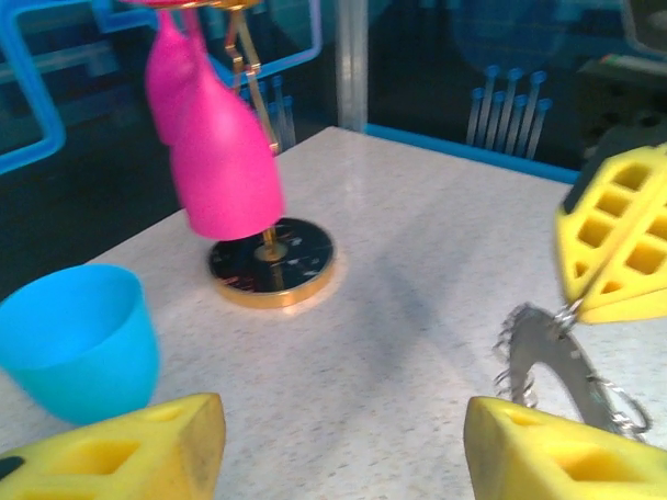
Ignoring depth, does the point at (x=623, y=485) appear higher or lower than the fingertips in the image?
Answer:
lower
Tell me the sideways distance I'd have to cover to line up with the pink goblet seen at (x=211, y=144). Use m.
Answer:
left by 0.094 meters
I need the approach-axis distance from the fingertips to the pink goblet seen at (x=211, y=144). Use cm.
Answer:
~23.3 centimeters
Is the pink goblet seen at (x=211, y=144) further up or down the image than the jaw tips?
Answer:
up
